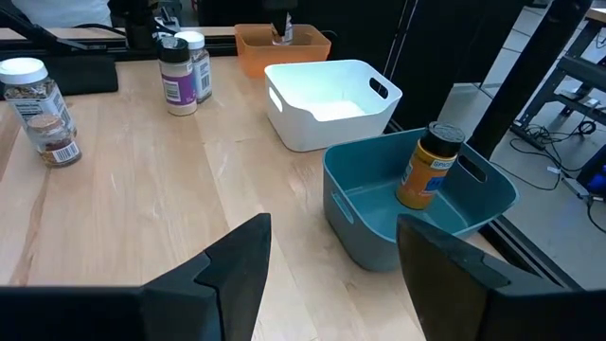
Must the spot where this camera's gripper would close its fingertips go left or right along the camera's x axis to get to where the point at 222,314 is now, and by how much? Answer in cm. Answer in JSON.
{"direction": "left", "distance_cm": 2.8}

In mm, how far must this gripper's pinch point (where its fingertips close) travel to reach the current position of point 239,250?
43

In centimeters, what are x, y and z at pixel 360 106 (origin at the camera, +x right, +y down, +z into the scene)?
(10.2, -12.3, 57.6)

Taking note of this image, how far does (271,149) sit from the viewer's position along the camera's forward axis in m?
0.467

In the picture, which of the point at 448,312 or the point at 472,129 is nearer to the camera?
the point at 448,312

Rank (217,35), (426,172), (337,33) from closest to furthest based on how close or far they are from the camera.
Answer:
(426,172), (217,35), (337,33)

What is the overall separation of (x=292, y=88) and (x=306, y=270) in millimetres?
325

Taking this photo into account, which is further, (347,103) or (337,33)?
(337,33)

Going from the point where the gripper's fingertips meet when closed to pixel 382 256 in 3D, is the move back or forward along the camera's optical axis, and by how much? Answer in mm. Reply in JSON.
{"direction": "forward", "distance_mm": 191}

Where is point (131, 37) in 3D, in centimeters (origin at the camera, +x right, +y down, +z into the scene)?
(-34.5, -26.6, 60.1)

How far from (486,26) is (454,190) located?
251.1 centimetres

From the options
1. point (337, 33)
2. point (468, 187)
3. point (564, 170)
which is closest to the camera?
point (468, 187)

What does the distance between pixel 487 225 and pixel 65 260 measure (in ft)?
1.552

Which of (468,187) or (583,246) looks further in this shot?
(583,246)

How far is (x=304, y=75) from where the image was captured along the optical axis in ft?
1.729

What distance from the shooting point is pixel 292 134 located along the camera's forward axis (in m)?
0.450

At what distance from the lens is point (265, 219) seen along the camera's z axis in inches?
3.97

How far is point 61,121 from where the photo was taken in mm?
363

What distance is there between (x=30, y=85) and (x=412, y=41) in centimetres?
159.9

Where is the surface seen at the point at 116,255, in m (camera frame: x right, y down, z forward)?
(-0.193, 0.085, 0.311)

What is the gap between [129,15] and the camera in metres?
0.571

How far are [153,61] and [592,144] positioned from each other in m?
2.950

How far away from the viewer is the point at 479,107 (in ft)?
8.278

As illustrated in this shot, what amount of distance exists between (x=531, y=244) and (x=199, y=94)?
526 millimetres

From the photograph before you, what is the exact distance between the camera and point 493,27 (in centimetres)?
234.7

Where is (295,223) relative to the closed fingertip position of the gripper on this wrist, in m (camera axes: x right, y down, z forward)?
(-0.022, 0.043, 0.262)

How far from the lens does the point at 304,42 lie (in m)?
0.710
